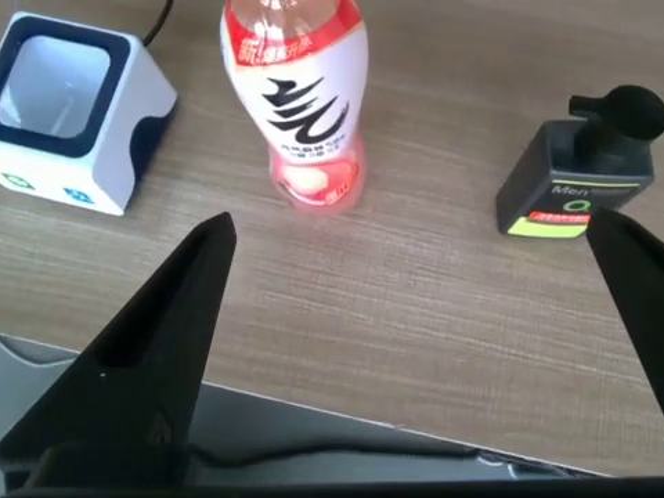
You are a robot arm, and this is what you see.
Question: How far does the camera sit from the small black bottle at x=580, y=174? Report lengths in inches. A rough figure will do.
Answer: 9 in

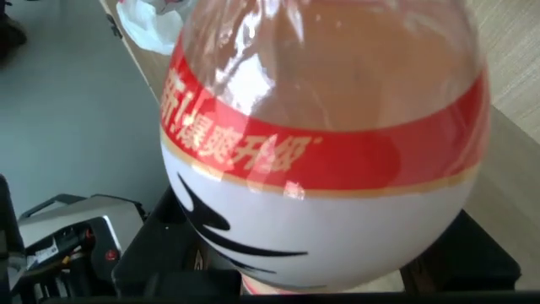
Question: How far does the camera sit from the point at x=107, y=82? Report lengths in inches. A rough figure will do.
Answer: 54 in

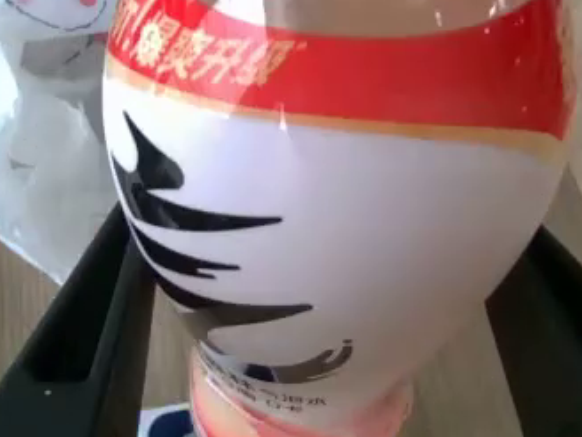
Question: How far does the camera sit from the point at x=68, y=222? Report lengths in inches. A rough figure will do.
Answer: 13 in

